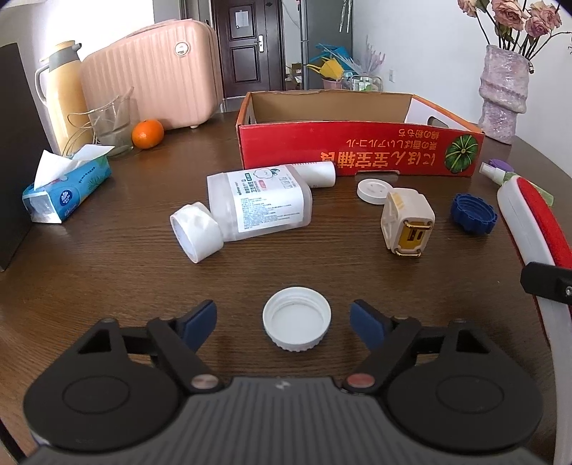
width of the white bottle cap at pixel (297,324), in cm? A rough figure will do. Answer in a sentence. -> It measures about 4 centimetres.
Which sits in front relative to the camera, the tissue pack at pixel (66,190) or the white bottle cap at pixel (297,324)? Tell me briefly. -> The white bottle cap, I think.
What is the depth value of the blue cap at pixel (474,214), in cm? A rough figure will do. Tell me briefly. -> Looks like 23 centimetres.
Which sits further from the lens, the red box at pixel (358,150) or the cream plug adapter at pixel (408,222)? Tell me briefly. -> Probably the red box.
